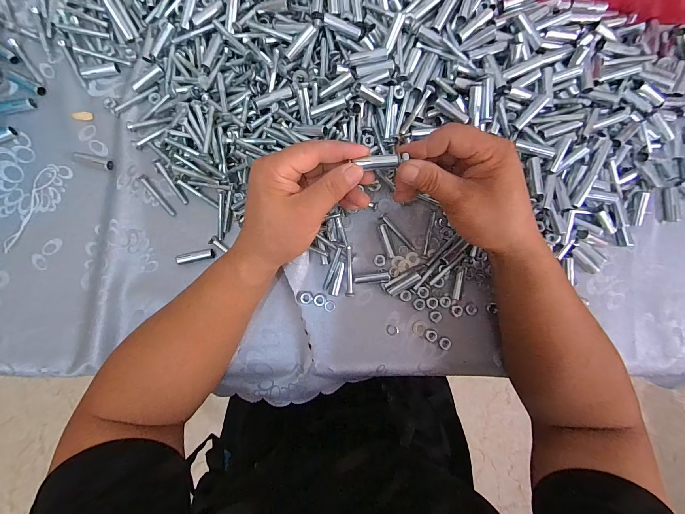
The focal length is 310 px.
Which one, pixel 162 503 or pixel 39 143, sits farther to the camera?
pixel 39 143

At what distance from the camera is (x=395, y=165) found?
0.852 ft

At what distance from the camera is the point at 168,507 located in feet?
0.845

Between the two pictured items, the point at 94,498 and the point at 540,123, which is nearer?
the point at 94,498

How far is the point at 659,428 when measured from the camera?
1.183 metres

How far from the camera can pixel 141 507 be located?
0.795 feet

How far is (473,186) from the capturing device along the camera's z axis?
251 mm

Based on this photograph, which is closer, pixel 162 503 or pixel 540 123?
pixel 162 503

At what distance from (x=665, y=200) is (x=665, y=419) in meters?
1.358

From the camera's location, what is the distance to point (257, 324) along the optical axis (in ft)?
1.155

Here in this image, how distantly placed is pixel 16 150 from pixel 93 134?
0.287 feet

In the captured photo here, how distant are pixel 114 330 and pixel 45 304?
8.8cm

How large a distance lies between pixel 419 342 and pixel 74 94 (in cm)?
48.1

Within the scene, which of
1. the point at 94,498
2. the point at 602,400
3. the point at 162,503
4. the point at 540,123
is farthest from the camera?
the point at 540,123

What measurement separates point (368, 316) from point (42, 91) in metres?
0.445

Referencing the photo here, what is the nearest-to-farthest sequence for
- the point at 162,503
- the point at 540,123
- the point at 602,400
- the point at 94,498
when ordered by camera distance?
the point at 94,498, the point at 162,503, the point at 602,400, the point at 540,123

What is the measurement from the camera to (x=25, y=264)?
0.350 m

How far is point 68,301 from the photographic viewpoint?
1.140ft

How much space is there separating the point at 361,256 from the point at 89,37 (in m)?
0.398

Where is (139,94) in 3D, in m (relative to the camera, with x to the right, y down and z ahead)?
(-0.228, -0.182, 0.353)

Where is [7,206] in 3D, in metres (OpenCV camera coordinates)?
(-0.373, -0.056, 0.351)

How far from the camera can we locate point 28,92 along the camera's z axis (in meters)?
0.354

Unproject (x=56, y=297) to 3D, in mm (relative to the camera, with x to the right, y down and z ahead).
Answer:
(-316, 45, 347)
